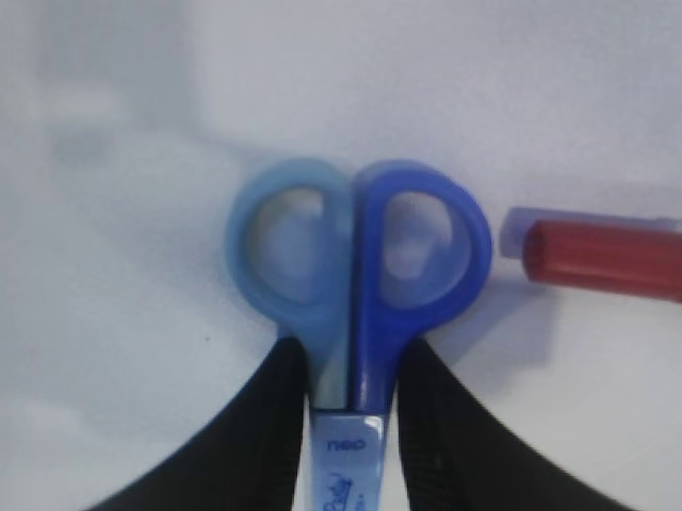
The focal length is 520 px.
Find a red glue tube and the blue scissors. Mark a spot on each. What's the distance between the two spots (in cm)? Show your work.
Red glue tube: pixel (579, 254), depth ≈ 9.7 cm
Blue scissors: pixel (354, 313), depth ≈ 10.8 cm
Gap in the image plane ≈ 4.3 cm
Depth gap = 10.8 - 9.7 = 1.1 cm
Total distance = √(gap in the image plane² + depth gap²) = √(4.3² + 1.1²) = 4.4 cm
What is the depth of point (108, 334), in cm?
11.7
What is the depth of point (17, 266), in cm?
11.1
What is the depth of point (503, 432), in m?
0.08
